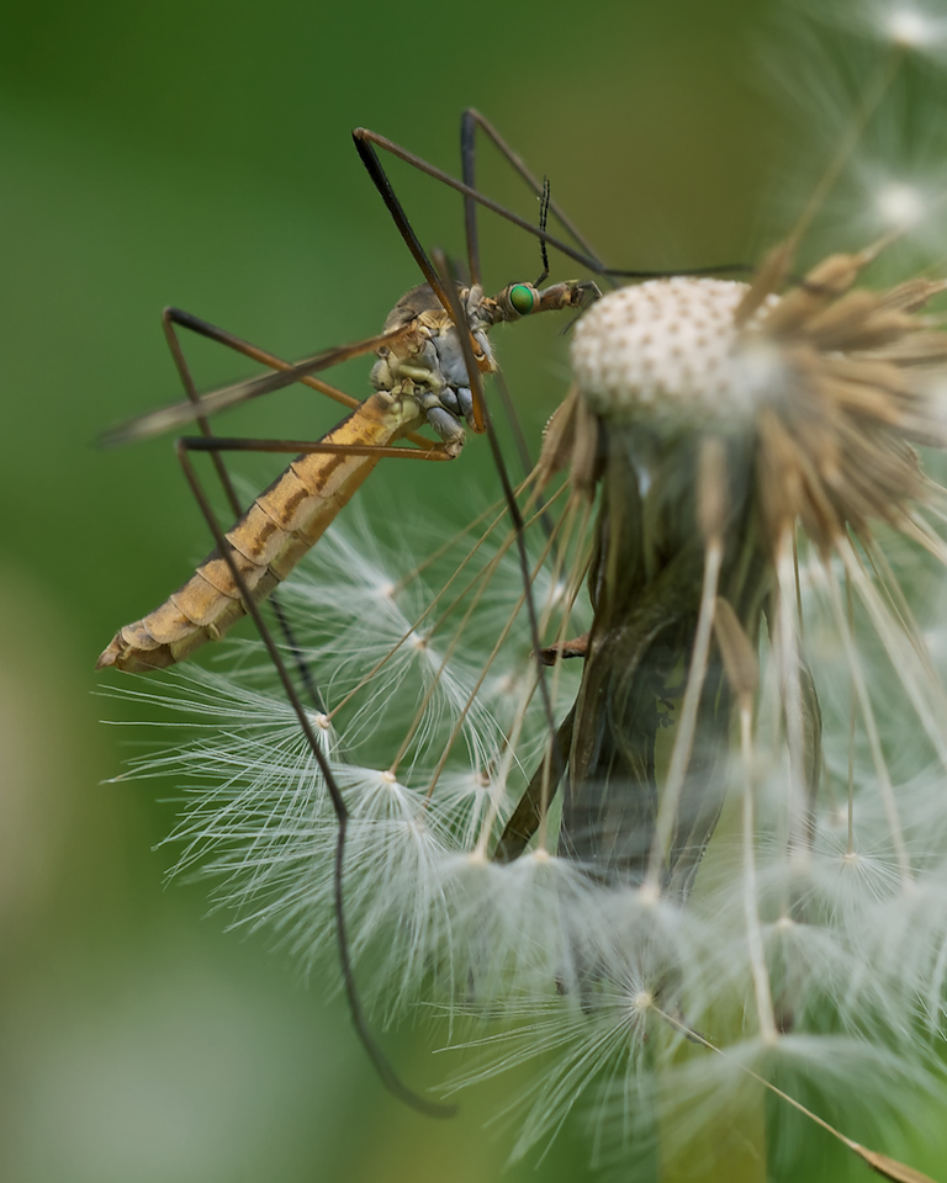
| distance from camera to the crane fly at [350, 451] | 5 centimetres |
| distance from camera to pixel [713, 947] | 4 centimetres |
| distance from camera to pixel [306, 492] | 5 centimetres |
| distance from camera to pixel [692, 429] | 4 centimetres |
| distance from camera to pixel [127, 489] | 6 centimetres |
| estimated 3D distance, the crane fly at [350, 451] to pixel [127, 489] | 1 centimetre |
